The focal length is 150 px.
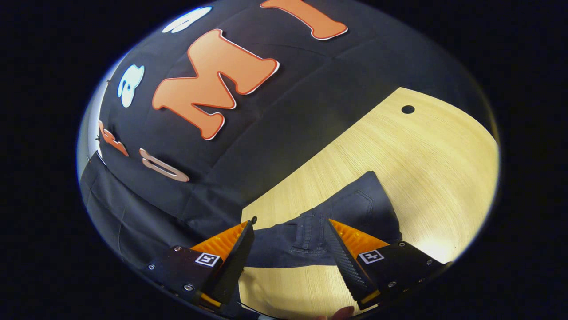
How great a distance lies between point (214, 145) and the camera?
0.454 meters

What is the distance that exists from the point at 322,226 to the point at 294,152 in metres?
0.329

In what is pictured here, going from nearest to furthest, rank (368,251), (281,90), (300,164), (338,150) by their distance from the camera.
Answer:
1. (368,251)
2. (281,90)
3. (338,150)
4. (300,164)

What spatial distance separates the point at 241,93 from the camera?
1.151 ft

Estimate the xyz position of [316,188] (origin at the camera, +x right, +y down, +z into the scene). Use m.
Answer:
(0.108, 0.096, 0.466)

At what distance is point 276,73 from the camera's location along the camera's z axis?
327 mm

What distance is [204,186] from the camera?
0.606 m

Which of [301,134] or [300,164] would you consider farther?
[300,164]

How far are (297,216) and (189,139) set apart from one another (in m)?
0.474

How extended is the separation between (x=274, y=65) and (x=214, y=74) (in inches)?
6.81

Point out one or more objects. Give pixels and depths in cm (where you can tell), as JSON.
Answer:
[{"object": "wooden table", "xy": [426, 151]}, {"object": "back pocket", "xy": [351, 213], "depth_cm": 26.9}]

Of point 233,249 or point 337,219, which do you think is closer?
point 233,249

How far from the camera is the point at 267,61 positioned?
29.3 cm

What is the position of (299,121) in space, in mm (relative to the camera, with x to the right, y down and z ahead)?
(51, -162, 455)

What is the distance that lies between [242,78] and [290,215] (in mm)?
522

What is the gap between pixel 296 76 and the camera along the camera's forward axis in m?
0.341

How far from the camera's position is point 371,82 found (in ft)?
1.215

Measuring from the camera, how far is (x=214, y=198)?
716 mm
